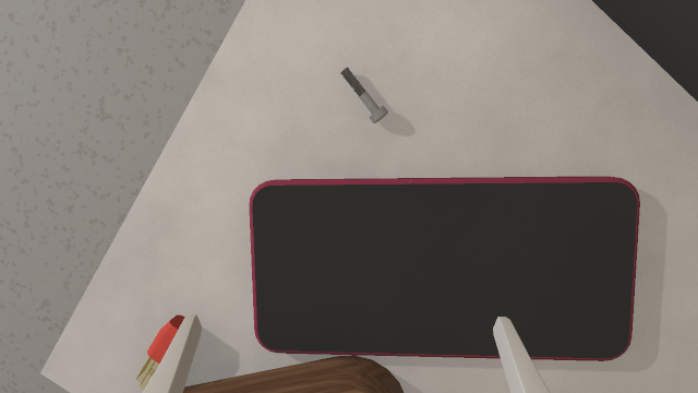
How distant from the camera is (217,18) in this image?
0.172 m

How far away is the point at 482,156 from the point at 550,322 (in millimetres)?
72

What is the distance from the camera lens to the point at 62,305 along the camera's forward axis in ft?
0.629

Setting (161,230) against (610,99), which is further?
(161,230)

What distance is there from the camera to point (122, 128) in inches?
7.09

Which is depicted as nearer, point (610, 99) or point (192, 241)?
point (610, 99)

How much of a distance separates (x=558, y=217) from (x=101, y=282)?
0.200 meters

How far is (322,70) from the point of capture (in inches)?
6.70

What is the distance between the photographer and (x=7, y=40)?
18.0 cm

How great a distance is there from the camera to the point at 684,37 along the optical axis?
0.139 meters

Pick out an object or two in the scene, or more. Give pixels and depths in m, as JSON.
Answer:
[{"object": "bolt", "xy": [364, 96], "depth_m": 0.164}, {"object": "phone", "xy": [445, 265], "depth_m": 0.167}]

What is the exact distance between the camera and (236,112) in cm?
17.5

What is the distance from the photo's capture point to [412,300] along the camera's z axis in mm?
169

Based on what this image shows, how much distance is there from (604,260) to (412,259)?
2.95 inches

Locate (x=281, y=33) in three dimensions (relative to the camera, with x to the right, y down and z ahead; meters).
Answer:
(-0.028, -0.068, 0.170)

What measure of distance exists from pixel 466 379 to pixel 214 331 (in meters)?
0.114

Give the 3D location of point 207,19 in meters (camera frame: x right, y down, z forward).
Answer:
(-0.059, -0.074, 0.172)
